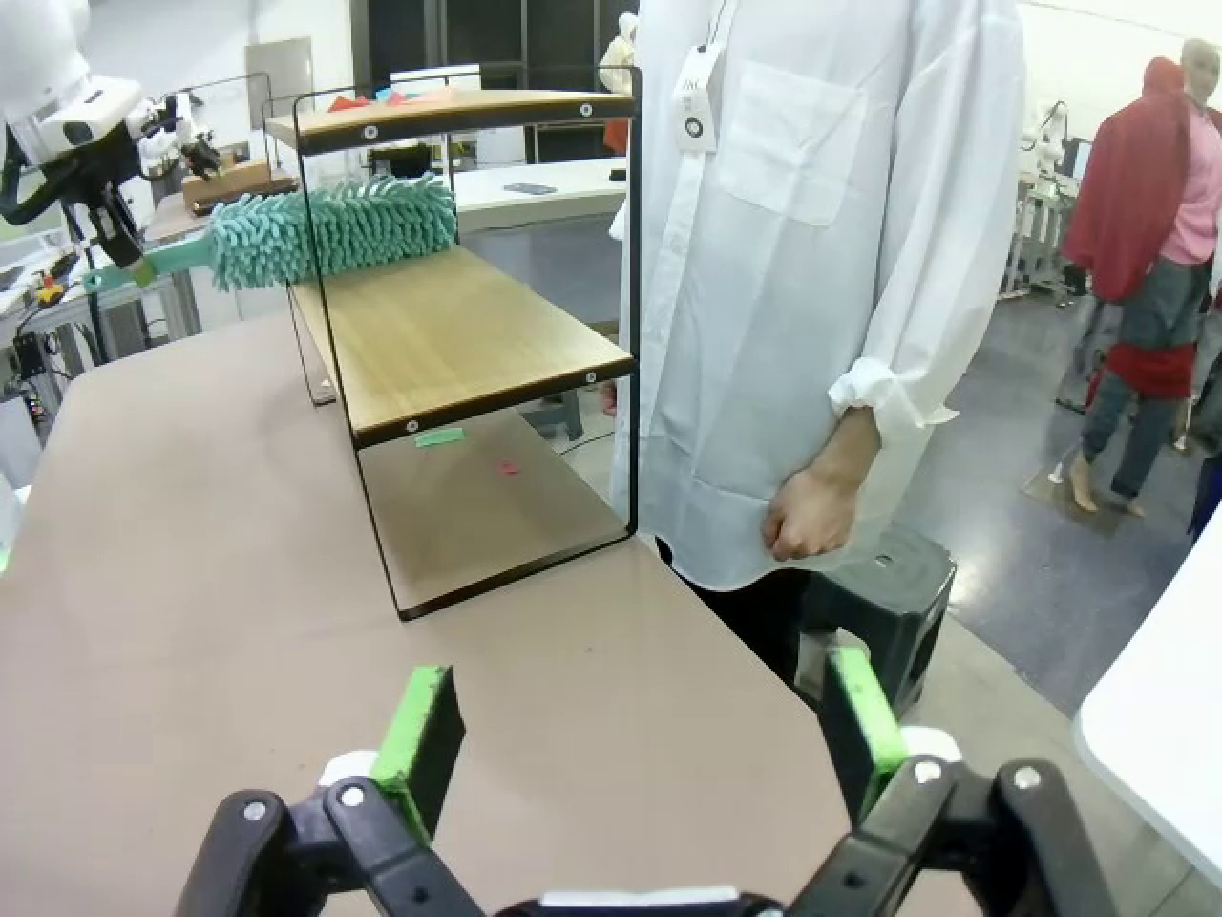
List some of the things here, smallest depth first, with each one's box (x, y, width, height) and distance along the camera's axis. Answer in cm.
- white table: [0, 313, 848, 604], 49.6 cm
- clothed mannequin: [636, 0, 387, 684], 51.7 cm
- black plastic stool: [802, 525, 155, 191], 111.8 cm
- clothed mannequin: [1065, 40, 157, 476], 143.2 cm
- clothed mannequin: [1056, 57, 128, 356], 149.6 cm
- white table: [454, 157, 174, 76], 195.0 cm
- cardboard box: [181, 160, 90, 50], 209.9 cm

